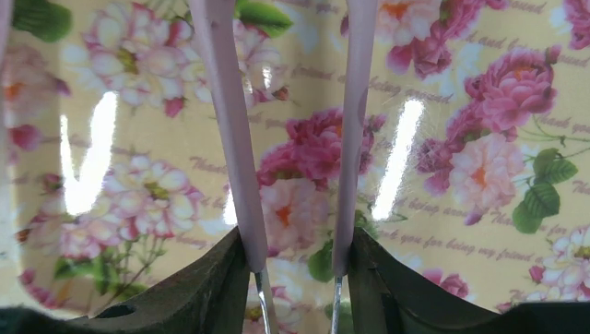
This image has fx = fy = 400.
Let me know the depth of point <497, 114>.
~152 mm
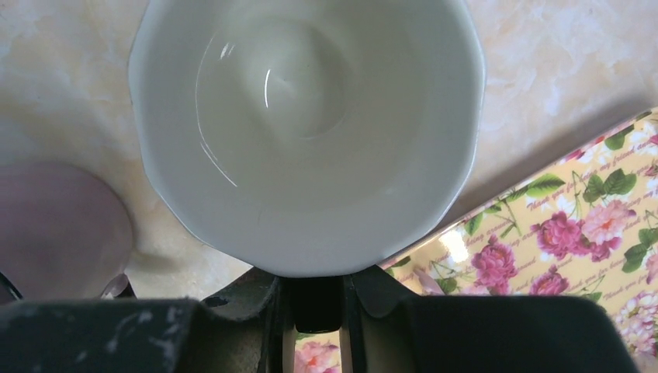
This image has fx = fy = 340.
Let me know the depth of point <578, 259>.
~231 mm
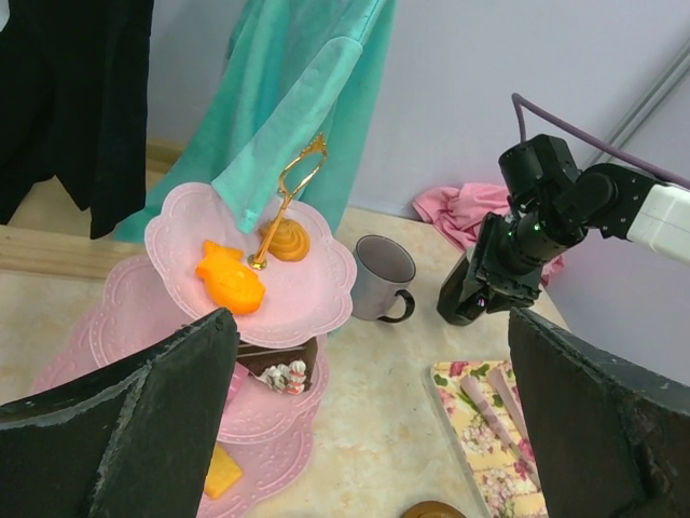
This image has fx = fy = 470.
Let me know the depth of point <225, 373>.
~139 mm
